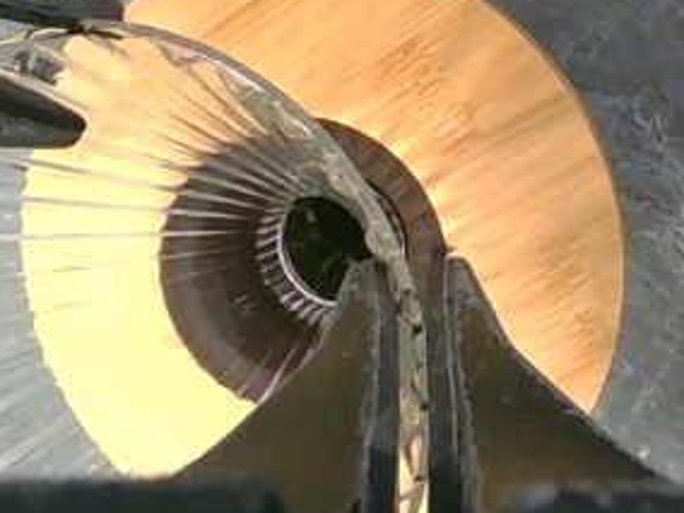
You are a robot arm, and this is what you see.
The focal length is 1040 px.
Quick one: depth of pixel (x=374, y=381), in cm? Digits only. 9.8
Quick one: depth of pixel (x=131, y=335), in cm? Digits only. 20.0
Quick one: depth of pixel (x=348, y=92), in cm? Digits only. 18.5
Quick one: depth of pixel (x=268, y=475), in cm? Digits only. 7.8
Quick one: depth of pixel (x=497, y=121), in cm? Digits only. 18.1
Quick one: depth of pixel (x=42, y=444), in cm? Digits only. 19.5
